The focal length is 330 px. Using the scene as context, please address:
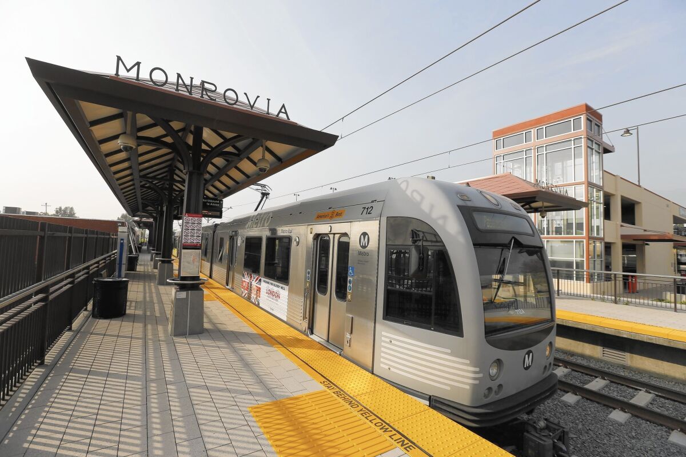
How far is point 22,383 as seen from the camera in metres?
3.83

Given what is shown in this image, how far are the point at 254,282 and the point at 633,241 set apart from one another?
2674 cm

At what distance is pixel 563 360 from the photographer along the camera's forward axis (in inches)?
278

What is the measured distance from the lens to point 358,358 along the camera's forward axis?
477 cm

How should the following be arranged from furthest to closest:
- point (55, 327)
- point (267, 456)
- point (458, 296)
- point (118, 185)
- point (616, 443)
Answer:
point (118, 185)
point (55, 327)
point (616, 443)
point (458, 296)
point (267, 456)

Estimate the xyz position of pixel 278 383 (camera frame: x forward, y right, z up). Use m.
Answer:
(4.23, -0.83, -1.97)

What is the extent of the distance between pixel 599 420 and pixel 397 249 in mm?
4026

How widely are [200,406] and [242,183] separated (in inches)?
301

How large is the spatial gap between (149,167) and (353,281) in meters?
8.39

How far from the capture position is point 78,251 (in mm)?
6961

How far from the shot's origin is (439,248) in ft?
12.8

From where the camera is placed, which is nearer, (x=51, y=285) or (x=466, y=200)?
(x=466, y=200)

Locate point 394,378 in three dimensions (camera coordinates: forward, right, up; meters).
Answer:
(4.13, 0.64, -1.87)

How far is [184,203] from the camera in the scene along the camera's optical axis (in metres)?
6.53

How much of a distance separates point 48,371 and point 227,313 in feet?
13.4

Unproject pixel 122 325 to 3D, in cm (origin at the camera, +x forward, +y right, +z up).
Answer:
(673, -448, -197)

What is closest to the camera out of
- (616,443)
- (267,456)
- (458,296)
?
(267,456)

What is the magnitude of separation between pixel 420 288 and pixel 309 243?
2.92 m

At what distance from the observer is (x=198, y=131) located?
20.6 feet

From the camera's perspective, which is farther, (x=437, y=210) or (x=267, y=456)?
(x=437, y=210)

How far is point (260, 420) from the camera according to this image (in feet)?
10.9

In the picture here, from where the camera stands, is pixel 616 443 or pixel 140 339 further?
pixel 140 339

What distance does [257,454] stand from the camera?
2777 mm
